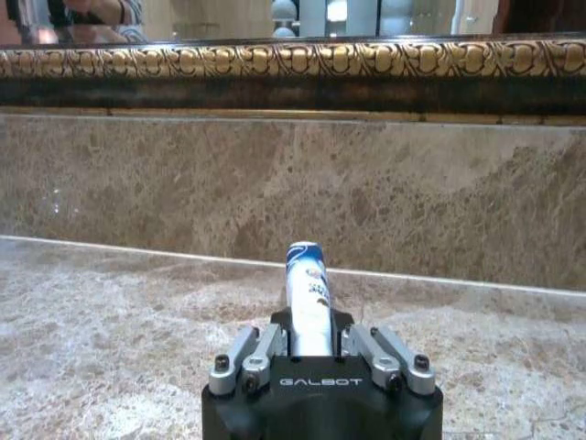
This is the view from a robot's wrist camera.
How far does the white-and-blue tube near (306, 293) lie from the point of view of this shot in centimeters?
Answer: 21.8 cm
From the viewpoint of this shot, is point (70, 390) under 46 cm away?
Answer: Yep
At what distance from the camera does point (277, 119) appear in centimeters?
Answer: 31.7 cm
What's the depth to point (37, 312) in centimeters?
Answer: 26.7 cm
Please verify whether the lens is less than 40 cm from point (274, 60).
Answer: Yep
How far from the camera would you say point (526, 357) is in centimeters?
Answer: 22.4 cm
